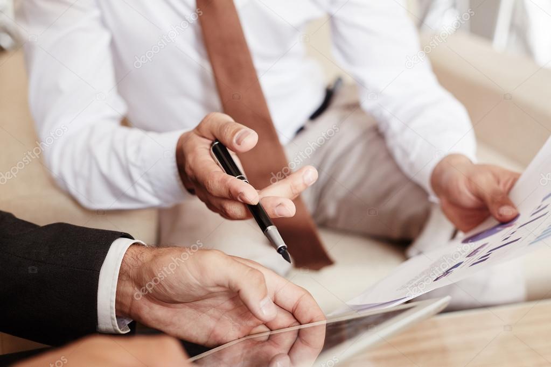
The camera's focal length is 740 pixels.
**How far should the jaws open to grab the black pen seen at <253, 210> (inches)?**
Edge to edge, the black pen seen at <253, 210> spans 0.4 inches.

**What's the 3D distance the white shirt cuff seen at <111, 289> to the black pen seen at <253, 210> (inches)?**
As the crow flies, the white shirt cuff seen at <111, 289> to the black pen seen at <253, 210> is 5.6 inches.

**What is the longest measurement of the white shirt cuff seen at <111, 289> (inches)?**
Based on the photo, the length of the white shirt cuff seen at <111, 289> is estimated at 3.3 inches.

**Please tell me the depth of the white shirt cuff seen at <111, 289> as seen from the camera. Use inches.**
The picture puts the white shirt cuff seen at <111, 289> at a depth of 25.5 inches.

